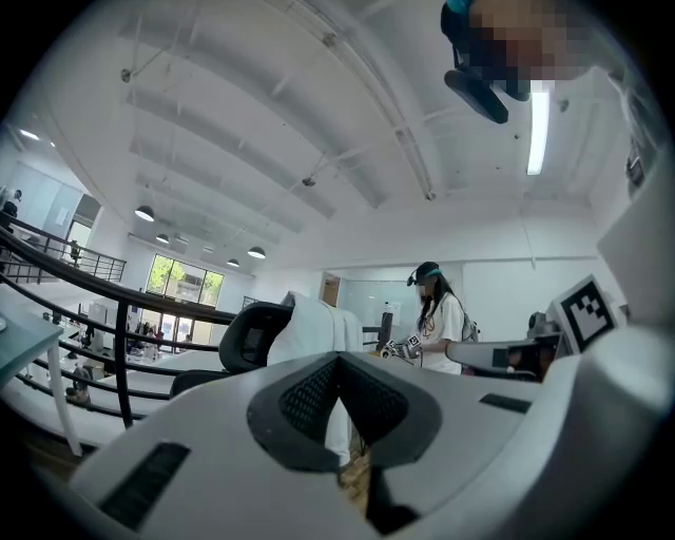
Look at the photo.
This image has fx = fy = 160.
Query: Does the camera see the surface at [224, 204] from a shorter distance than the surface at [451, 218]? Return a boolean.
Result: False
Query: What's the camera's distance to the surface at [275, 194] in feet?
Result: 12.4
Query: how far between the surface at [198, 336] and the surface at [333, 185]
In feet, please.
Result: 25.4
